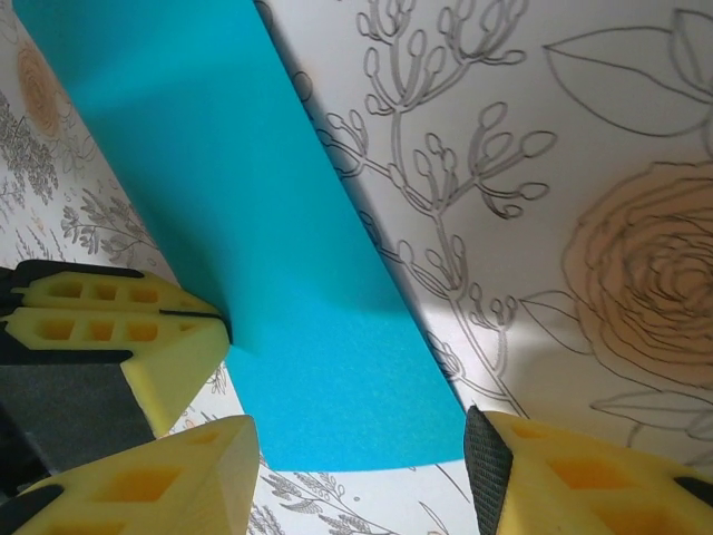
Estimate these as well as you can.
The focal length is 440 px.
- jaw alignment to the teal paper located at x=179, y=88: 5.6 centimeters left, 6.5 centimeters up.
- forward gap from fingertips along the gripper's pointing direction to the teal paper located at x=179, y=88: 7.4 centimeters.
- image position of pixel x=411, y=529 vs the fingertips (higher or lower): Lower.
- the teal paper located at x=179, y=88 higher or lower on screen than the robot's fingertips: Higher.
